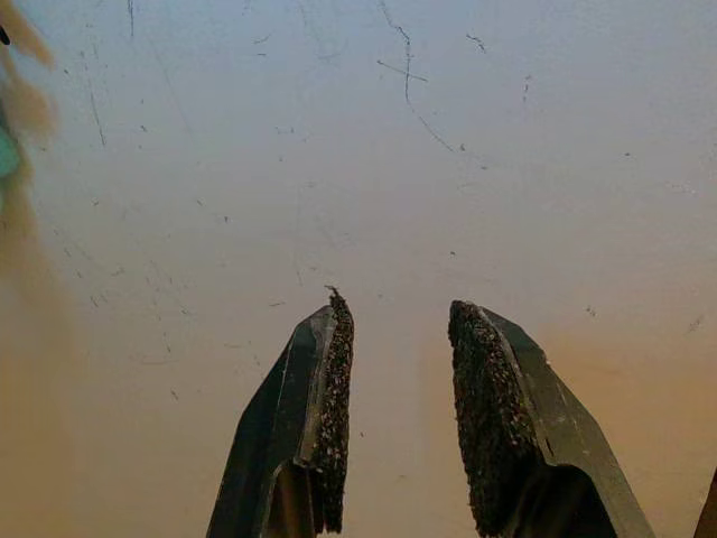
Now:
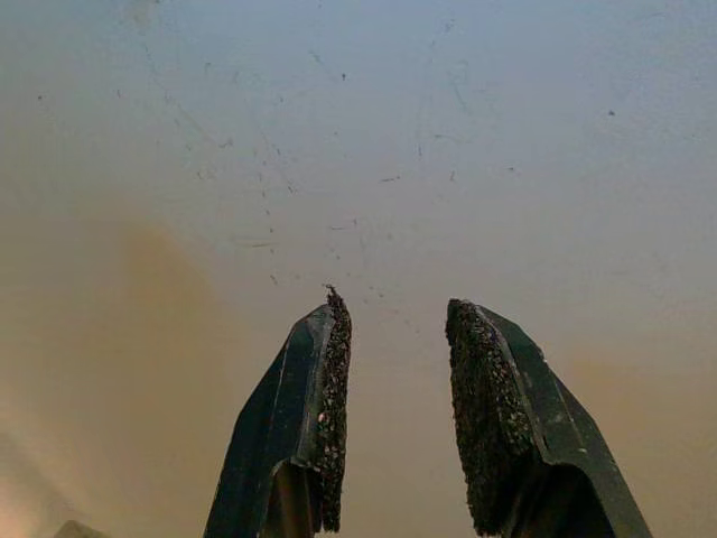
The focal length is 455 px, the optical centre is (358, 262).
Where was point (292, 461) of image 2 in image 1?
on the gripper
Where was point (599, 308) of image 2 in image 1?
hidden
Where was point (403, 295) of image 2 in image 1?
hidden
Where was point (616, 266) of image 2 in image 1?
hidden
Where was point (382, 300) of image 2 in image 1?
hidden
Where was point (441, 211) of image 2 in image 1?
hidden
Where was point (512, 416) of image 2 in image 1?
on the gripper
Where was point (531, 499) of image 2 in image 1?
on the gripper
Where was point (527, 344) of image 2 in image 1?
on the gripper
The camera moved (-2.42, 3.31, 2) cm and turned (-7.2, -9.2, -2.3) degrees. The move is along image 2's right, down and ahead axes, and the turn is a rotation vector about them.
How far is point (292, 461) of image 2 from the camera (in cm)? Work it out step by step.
Same point in image 1: it moves with the camera, so can't triangulate
Depth by eye ≈ 6.9 cm
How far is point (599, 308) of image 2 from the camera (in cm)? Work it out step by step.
Same point in image 1: hidden, so can't triangulate
Depth by eye ≈ 21.4 cm
